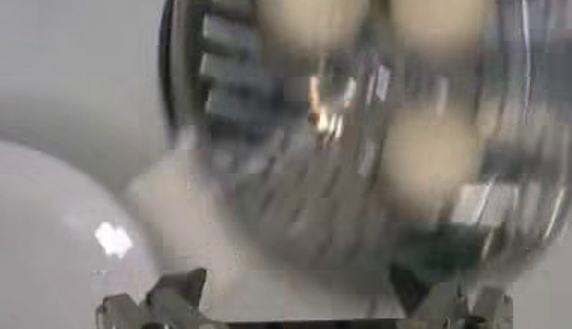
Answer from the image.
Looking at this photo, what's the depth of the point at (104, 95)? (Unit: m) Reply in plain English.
Maybe 0.442 m.
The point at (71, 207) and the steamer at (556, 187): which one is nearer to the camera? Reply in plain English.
The steamer at (556, 187) is in front.
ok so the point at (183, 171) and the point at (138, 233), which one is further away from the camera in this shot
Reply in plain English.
The point at (138, 233) is deeper.
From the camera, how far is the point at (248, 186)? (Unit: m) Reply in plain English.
Somewhere near 0.338 m.
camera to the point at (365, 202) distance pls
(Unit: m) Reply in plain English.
Close to 0.360 m.
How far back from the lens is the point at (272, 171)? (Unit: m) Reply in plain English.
Estimated at 0.342 m.
